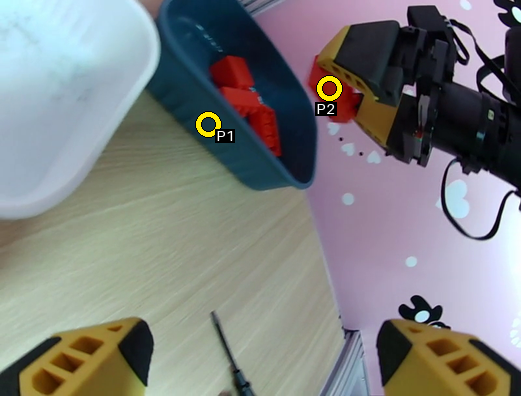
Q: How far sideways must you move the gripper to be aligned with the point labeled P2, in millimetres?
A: right by 51 mm
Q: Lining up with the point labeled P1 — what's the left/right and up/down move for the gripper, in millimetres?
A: left by 47 mm; up by 42 mm
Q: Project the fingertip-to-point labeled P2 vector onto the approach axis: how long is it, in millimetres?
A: 161 mm
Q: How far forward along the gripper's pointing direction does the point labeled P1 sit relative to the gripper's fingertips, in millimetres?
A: 171 mm
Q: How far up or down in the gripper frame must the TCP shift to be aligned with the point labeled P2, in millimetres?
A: up by 74 mm
